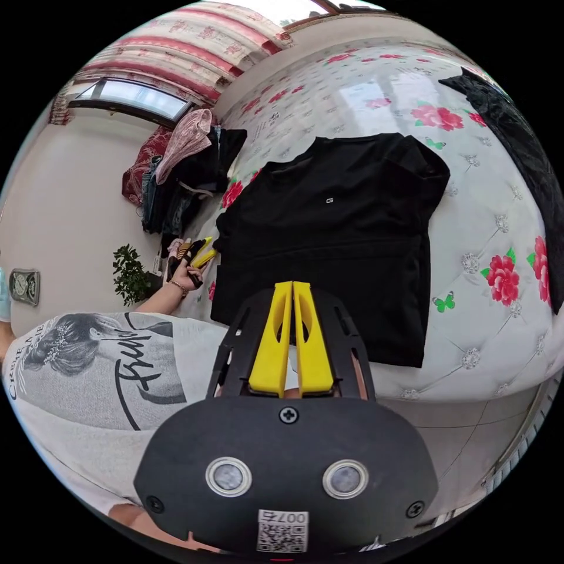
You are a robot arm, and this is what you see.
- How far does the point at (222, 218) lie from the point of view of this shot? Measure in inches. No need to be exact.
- Around 27 inches.
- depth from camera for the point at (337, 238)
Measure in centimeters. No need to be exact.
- Around 36 centimeters.
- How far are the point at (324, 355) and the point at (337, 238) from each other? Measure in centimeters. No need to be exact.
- Around 34 centimeters.
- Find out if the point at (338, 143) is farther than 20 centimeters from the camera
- Yes.
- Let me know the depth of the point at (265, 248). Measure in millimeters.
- Around 501 millimeters.
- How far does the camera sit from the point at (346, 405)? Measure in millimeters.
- Around 46 millimeters.
